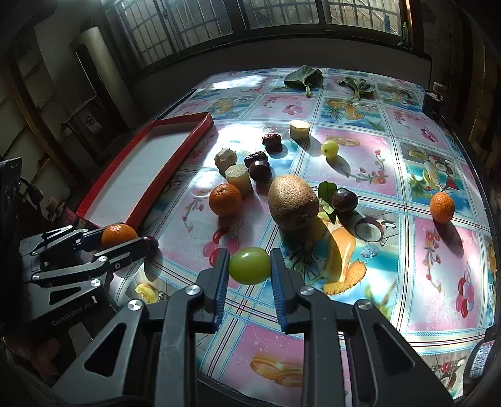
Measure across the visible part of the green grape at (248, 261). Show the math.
Real span ≈ 2.3 cm
Opposite edges: (248, 247), (250, 285)
Span in pixels = sqrt((250 - 248)^2 + (285 - 247)^2) = 38 px
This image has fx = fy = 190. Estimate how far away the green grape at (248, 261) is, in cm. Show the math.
Distance from the camera = focal length * real span / span in pixels = 190 * 2.3 / 38 = 11.5 cm
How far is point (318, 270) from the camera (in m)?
0.160
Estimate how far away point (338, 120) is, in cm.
29.5
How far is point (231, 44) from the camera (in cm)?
107.1
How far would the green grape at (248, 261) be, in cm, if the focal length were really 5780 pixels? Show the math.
Distance from the camera = focal length * real span / span in pixels = 5780 * 2.3 / 38 = 349.8 cm
